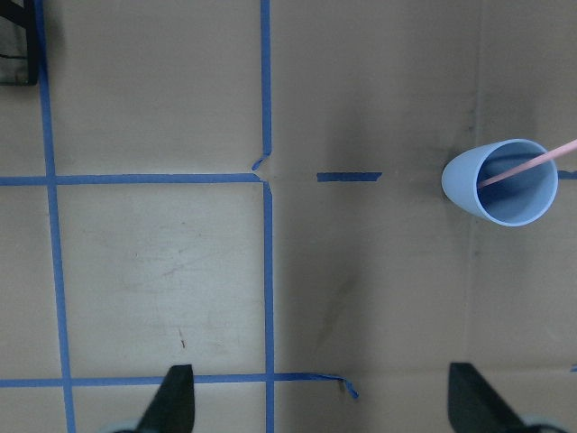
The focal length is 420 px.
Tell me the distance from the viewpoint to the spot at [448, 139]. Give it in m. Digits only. 0.474
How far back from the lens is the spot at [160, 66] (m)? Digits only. 0.452
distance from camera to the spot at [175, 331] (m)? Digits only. 0.491
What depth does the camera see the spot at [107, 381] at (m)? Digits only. 0.496
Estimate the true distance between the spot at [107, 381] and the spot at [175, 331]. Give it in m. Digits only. 0.102
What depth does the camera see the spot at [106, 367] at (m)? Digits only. 0.494
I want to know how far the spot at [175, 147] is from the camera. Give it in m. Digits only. 0.464
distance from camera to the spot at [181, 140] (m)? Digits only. 0.463
